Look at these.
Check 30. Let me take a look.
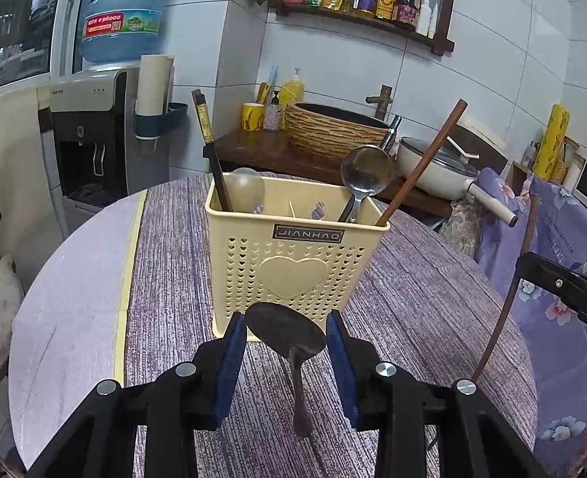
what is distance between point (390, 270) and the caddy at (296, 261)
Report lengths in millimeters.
258
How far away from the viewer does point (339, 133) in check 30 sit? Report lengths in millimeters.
723
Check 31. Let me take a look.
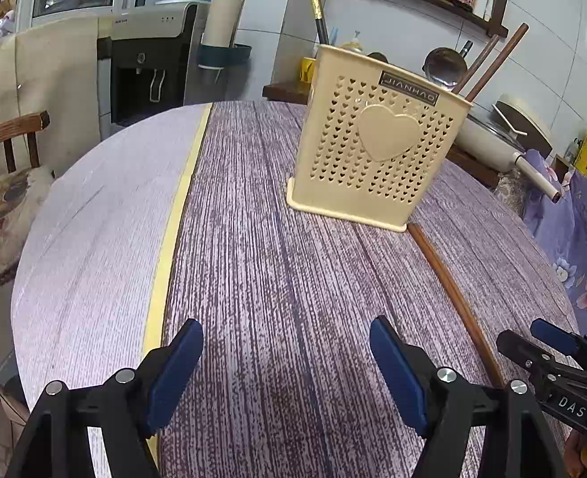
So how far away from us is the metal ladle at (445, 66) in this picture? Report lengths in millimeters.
197
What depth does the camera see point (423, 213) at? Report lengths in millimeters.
324
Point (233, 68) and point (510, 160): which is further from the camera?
point (233, 68)
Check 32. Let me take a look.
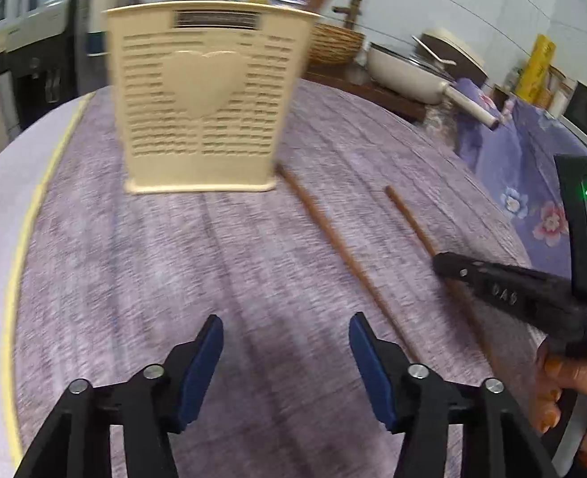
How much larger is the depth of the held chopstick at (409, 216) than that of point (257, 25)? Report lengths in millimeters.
132
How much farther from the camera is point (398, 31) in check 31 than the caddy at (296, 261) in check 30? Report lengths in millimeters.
631
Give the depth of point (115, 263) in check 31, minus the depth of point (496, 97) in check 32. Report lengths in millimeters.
-713
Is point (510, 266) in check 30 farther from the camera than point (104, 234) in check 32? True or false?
True
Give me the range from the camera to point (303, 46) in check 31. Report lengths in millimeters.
880
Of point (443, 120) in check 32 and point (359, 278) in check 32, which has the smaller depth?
point (359, 278) in check 32
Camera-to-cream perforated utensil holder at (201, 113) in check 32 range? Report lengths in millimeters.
169
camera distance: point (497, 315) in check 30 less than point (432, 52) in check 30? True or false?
True
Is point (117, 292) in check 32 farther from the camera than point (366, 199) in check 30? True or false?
False
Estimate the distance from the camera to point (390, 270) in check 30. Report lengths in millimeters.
418
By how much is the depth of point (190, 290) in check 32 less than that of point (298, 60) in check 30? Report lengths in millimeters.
815
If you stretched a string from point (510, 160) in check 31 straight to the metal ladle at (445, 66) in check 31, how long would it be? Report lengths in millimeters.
652
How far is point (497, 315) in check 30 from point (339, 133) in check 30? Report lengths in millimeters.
601
